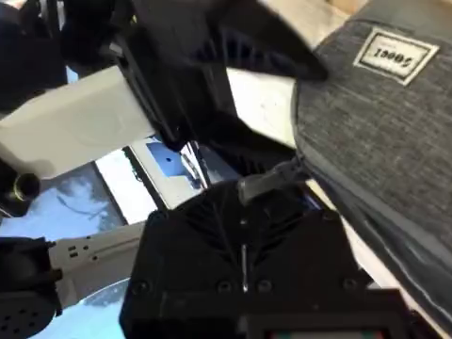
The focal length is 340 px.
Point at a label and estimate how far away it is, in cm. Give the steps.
Pixel: (395, 56)
Opposite edges: (388, 76), (403, 37)
Span in pixels = √((403 - 388)² + (76 - 37)²) = 42 px
True span ≈ 2.0 cm
Distance = focal length · true span / span in pixels = 340 · 2.0 / 42 = 16.2 cm
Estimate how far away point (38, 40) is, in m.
0.244
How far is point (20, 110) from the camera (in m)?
0.217
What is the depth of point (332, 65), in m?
0.189
